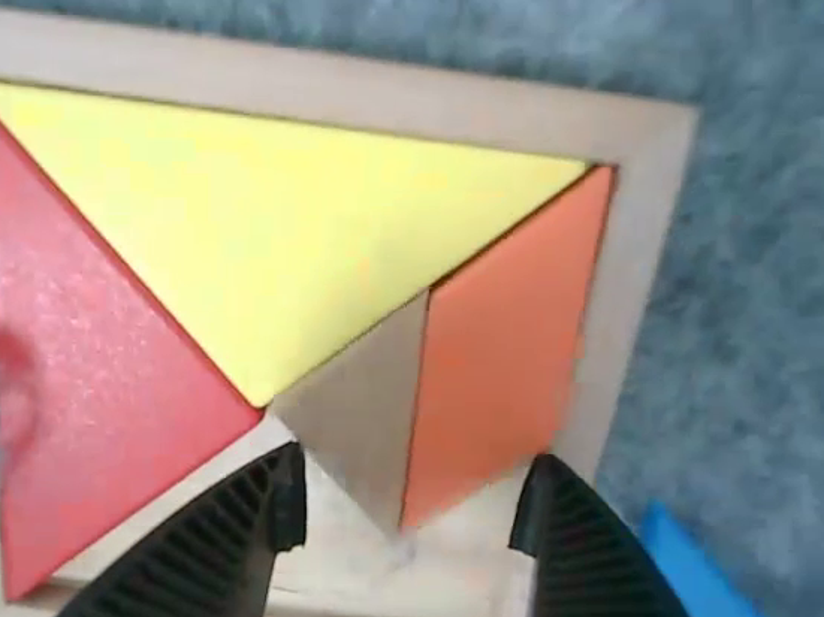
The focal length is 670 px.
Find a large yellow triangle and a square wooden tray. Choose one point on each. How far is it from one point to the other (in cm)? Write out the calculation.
Large yellow triangle: pixel (286, 226), depth ≈ 11.0 cm
Square wooden tray: pixel (316, 85), depth ≈ 10.3 cm
Offset in the image plane ≈ 2.1 cm
Depth offset = 11.0 − 10.3 = 0.7 cm
Straight-line distance = √(offset in the image plane² + depth offset²) = √(2.1² + 0.7²) = 2.2 cm
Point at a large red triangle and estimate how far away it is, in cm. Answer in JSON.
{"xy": [93, 374], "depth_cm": 12.0}
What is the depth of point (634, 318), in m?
0.11
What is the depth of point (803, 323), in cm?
12.3
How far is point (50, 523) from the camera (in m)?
0.13
